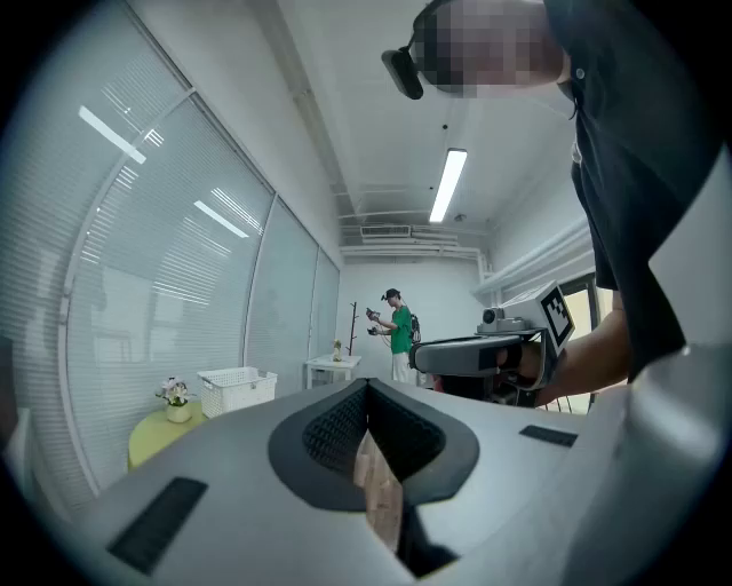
How far back from the lens is the small white table at (333, 367), in meters? Number only.
1.96
I'd like to know which is nearer the camera: point (341, 338) or the white slatted basket at (237, 388).
white slatted basket at (237, 388)
Please compare point (307, 190) and point (311, 354) and say which is nearer to the camera.
point (307, 190)
Depth to point (463, 177), please. Measure in meters. Number only.
2.10
Estimate depth: point (329, 242). Measure in meters. Number only.
2.85
